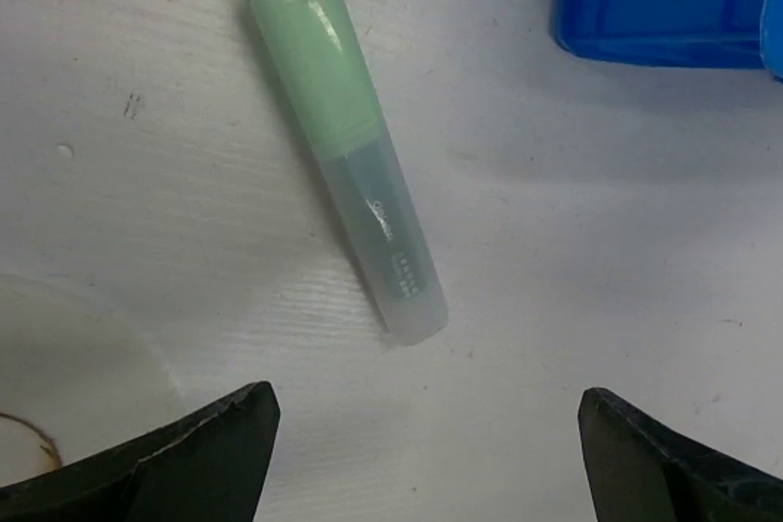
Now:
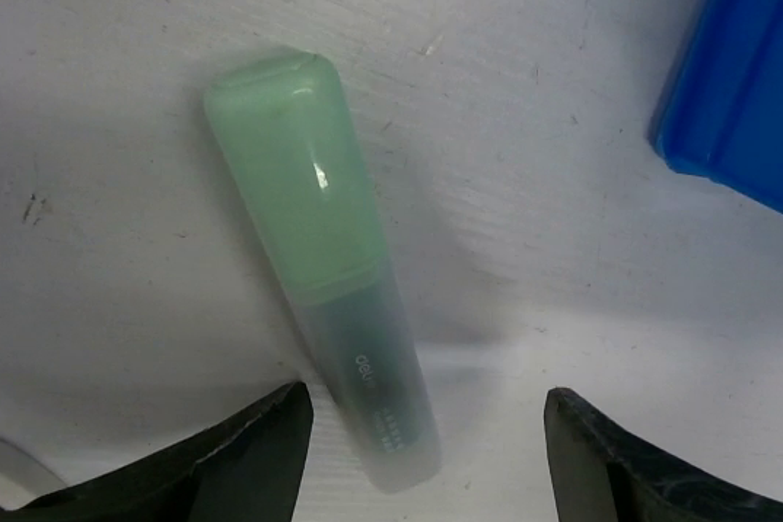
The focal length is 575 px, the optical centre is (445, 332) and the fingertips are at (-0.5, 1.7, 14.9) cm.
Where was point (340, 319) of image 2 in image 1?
[357, 169]
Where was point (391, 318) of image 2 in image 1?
[393, 177]
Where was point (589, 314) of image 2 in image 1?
[537, 184]
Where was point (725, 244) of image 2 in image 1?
[627, 119]
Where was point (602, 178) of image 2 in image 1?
[524, 68]
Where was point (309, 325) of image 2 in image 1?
[334, 180]
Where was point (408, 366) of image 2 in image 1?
[411, 219]
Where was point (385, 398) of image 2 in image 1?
[398, 243]
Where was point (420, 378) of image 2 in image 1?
[421, 232]
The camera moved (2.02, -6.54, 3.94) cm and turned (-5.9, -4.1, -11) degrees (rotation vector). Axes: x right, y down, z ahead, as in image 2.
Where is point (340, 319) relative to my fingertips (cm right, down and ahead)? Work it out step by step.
In image 1: (357, 169)
Lens distortion: small
Without the rotation = (357, 169) rotated by (5.9, 4.1, 11) degrees = (435, 94)
Parallax in y = 94 - 319 = -225 px
Pixels from centre = 94 - 332 = -238 px
Depth = (focal length × move down - pixels from centre × move ahead) / parallax = (575 × (-6.54) - (-238) × 3.94) / (-225) = (-3760.5 - (-937.72)) / (-225) = -2822.78 / (-225) = 12.5 cm
Right of the camera = (x - centre x) × depth / focal length = (340 - 445) × 12.5 / 575 = -2.3 cm
Down from the camera = (y - centre y) × depth / focal length = (319 - 332) × 12.5 / 575 = -0.3 cm
From the fingertips = (right, down, depth) - fingertips = (-2.3, -0.3, 12.5) - (-0.5, 1.7, 14.9) = (-1.8, -2.0, -2.4) cm
Between the fingers? no
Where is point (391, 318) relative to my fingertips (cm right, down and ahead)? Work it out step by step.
In image 1: (393, 177)
Lens distortion: small
Without the rotation = (393, 177) rotated by (5.9, 4.1, 11) degrees = (470, 109)
Parallax in y = 109 - 318 = -209 px
Pixels from centre = 109 - 332 = -223 px
Depth = (focal length × move down - pixels from centre × move ahead) / parallax = (575 × (-6.54) - (-223) × 3.94) / (-209) = (-3760.5 - (-878.62)) / (-209) = -2881.88 / (-209) = 13.8 cm
Right of the camera = (x - centre x) × depth / focal length = (391 - 445) × 13.8 / 575 = -1.3 cm
Down from the camera = (y - centre y) × depth / focal length = (318 - 332) × 13.8 / 575 = -0.3 cm
From the fingertips = (right, down, depth) - fingertips = (-1.3, -0.3, 13.8) - (-0.5, 1.7, 14.9) = (-0.8, -2.0, -1.1) cm
Between the fingers? no
